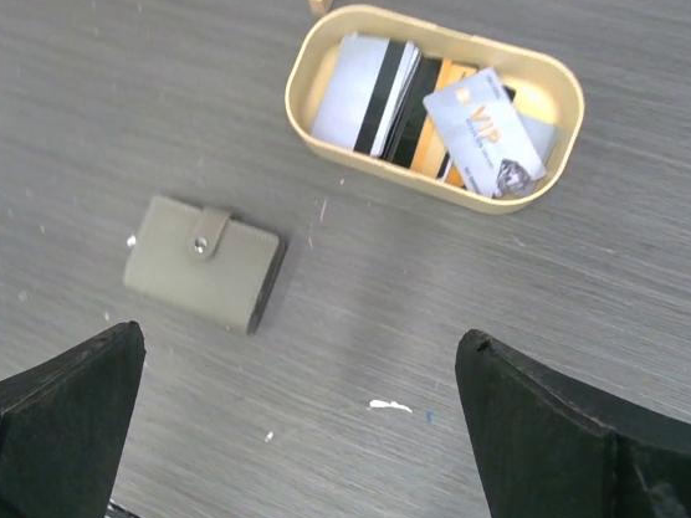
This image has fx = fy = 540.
The surface at (193, 266) has a depth from the camera of 384 mm.
The depth of the surface at (433, 49) exceeds that of the surface at (533, 372) by 279 mm.
The depth of the surface at (36, 240) is 426 mm.
From the surface at (36, 240) to the surface at (530, 331) it is 389 mm.
The camera is separated from the surface at (530, 331) by 375 mm.
